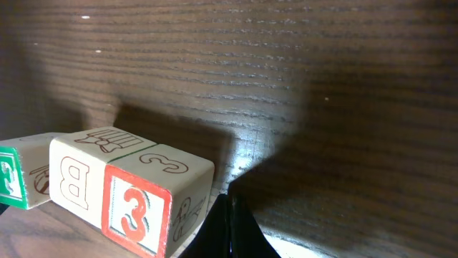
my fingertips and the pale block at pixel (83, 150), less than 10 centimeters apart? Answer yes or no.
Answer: yes
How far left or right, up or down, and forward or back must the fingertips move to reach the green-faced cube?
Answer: left by 8.9 centimeters, up by 2.0 centimeters and forward by 1.6 centimeters
